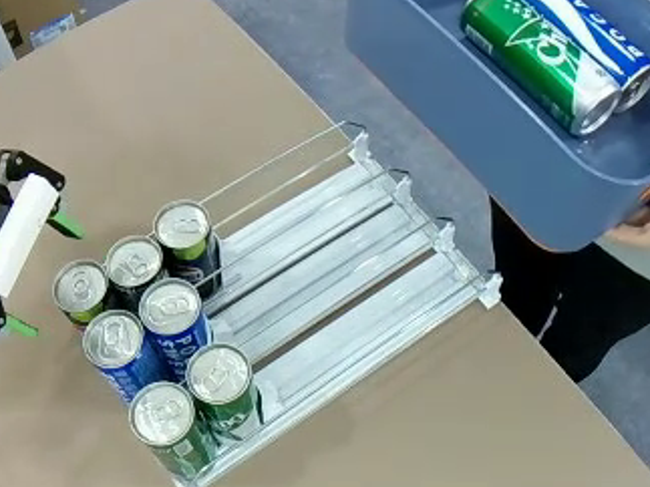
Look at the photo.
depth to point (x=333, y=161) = 0.84 m
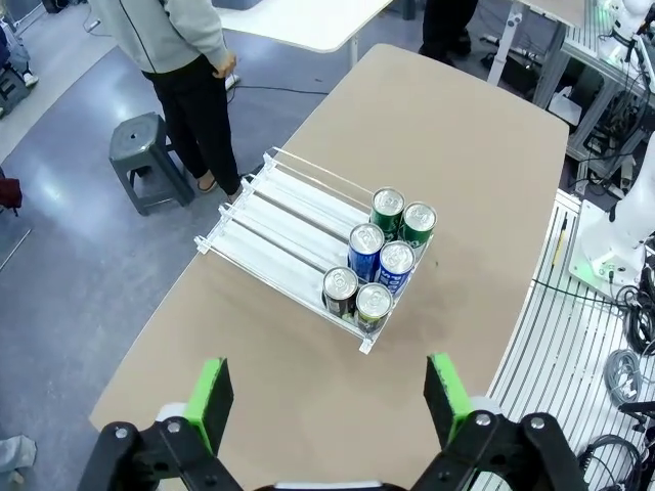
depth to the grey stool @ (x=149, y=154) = 1.48 m
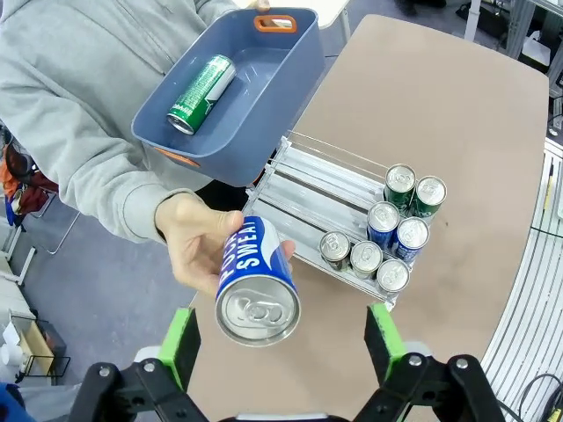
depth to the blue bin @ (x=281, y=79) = 0.37 m
